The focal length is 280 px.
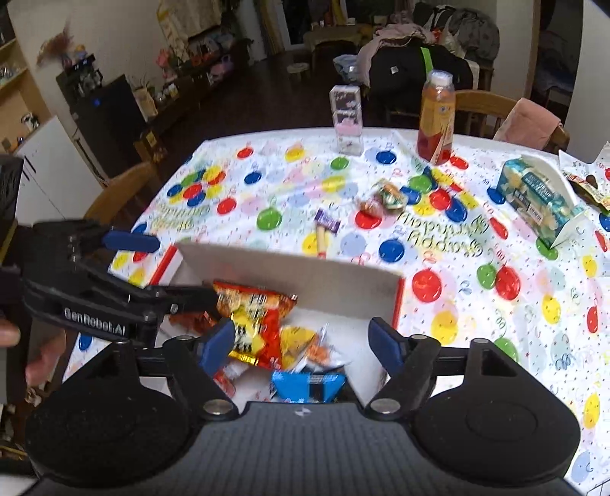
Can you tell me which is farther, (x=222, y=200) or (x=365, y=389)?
(x=222, y=200)

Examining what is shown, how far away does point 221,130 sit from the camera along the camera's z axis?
7.661ft

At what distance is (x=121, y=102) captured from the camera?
1754 millimetres

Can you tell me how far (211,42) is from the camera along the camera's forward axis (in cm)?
309.9

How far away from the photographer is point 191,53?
2771 mm

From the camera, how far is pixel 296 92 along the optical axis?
2.601 meters

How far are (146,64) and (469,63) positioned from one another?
3.019 metres

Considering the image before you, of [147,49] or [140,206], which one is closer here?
[140,206]

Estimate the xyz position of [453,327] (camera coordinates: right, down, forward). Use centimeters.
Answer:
(19.3, 9.3, 31.8)

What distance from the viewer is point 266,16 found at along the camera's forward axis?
3390 millimetres

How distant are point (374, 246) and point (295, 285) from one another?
0.149 meters

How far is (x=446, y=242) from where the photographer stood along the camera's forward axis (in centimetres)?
39.7

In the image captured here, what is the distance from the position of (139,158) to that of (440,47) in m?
2.523

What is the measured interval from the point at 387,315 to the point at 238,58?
4.409 meters

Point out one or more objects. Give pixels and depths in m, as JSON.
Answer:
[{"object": "white cardboard box", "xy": [290, 272], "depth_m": 0.319}, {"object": "blue packet", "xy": [307, 385], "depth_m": 0.254}]

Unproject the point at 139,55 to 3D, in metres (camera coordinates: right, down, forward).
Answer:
(-1.698, -2.087, 2.077)

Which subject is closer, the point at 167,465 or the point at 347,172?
the point at 167,465

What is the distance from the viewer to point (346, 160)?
553 millimetres
